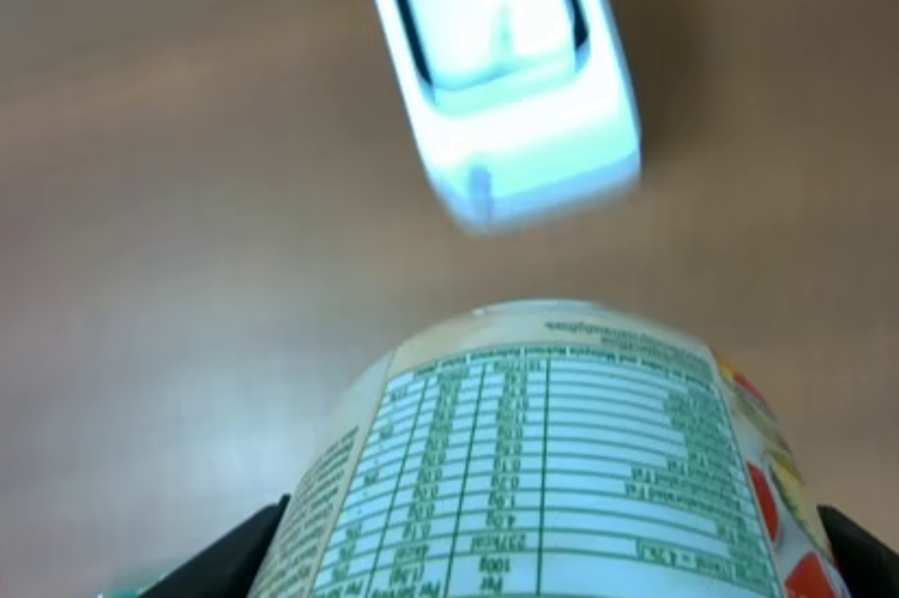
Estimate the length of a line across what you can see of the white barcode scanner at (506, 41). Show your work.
Actual span ≈ 9.0 cm
Endpoints: (398, 72), (607, 13)
Span in the image = √((607 - 398)² + (72 - 13)²) = 217 px
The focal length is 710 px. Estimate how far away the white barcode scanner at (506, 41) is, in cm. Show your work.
Depth = focal length · actual span / span in the image = 710 · 9.0 / 217 = 29.4 cm
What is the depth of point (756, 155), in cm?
32.6
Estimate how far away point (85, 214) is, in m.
0.399
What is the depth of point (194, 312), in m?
0.367
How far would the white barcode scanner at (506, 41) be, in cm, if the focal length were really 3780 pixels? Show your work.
Depth = focal length · actual span / span in the image = 3780 · 9.0 / 217 = 156.8 cm
